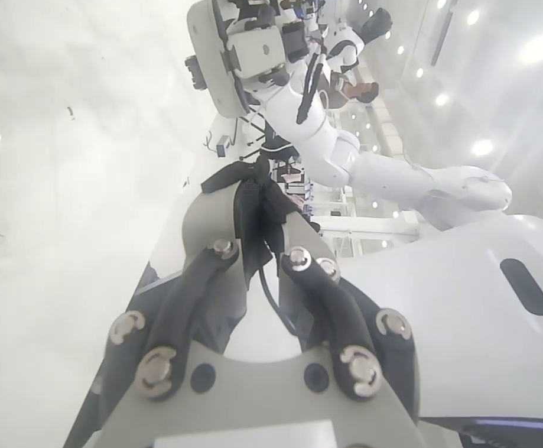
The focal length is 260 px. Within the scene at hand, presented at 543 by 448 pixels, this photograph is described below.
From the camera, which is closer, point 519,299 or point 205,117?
point 519,299

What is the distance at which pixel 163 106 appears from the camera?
378 millimetres

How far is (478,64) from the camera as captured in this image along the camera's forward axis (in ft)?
13.867

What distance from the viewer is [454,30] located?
4510 millimetres

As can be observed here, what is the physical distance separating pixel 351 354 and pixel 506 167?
5.621 m

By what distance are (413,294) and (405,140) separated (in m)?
5.988

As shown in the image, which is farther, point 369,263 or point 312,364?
point 369,263

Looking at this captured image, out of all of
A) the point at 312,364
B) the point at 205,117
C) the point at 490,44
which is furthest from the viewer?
the point at 490,44

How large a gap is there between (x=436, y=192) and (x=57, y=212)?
0.582m

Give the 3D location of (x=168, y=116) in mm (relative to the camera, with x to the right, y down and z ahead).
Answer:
(-163, -170, 390)

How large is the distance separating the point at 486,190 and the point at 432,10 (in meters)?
6.556

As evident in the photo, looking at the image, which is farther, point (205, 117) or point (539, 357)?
point (205, 117)

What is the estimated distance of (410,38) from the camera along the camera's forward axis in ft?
17.167

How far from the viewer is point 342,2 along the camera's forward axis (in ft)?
16.953

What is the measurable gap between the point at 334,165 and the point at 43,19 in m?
0.429

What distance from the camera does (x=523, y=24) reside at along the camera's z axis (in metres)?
3.502

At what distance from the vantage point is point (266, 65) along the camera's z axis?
0.142m

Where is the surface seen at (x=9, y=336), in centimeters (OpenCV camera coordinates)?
(-19.5, 8.1, 20.5)

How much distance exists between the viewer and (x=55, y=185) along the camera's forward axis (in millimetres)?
223

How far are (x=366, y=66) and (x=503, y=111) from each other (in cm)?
307.3

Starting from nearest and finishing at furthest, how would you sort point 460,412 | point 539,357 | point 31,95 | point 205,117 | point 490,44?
1. point 31,95
2. point 539,357
3. point 460,412
4. point 205,117
5. point 490,44

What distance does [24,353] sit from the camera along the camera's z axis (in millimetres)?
218

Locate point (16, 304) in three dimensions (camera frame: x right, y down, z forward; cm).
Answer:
(-19.4, 5.8, 20.6)
